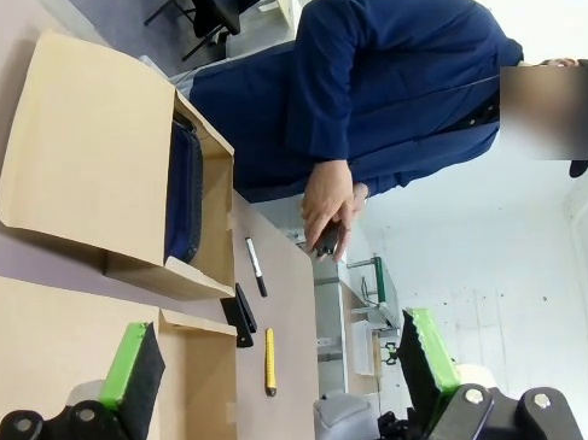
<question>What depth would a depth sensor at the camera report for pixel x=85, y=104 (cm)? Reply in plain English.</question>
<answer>The distance from the camera to pixel x=85, y=104 comes out to 40.6 centimeters.</answer>
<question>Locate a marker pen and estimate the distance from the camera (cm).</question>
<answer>x=255, y=265, 90.6 centimeters</answer>
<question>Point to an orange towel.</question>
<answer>I can't spot any orange towel.</answer>
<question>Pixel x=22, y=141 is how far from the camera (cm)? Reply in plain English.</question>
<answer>Pixel x=22, y=141 sits 34.1 centimeters from the camera.</answer>
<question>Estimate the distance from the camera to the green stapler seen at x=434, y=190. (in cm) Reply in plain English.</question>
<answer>I can't find the green stapler in this picture.</answer>
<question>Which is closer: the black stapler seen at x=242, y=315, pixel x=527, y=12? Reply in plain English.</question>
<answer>Of the black stapler seen at x=242, y=315 and pixel x=527, y=12, the shallower in depth is the black stapler seen at x=242, y=315.</answer>
